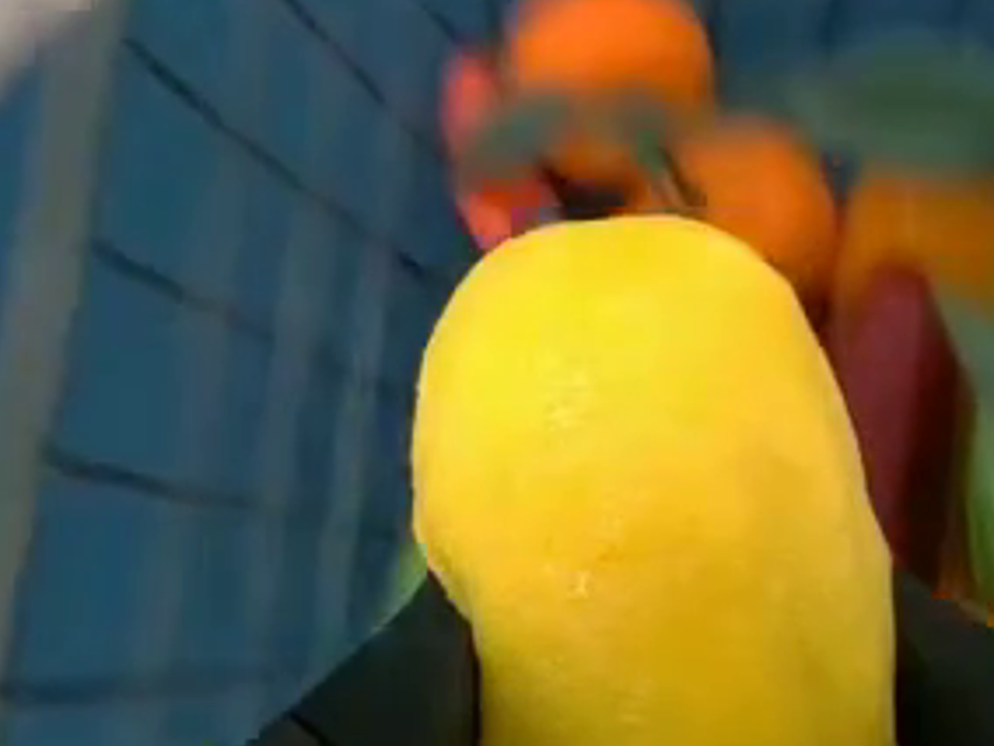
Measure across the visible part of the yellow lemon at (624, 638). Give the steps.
Actual span ≈ 3.2 cm
Edge pixels: (473, 647), (893, 623)
Span in pixels = √((893 − 473)² + (647 − 623)²) = 421 px
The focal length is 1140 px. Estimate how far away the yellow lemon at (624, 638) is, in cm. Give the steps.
Depth = focal length × actual span ÷ span in pixels = 1140 × 3.2 ÷ 421 = 8.7 cm
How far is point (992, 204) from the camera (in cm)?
21.4
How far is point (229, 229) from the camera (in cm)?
27.5
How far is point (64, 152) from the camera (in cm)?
28.1
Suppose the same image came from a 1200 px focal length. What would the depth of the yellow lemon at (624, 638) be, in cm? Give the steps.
Depth = focal length × actual span ÷ span in pixels = 1200 × 3.2 ÷ 421 = 9.1 cm
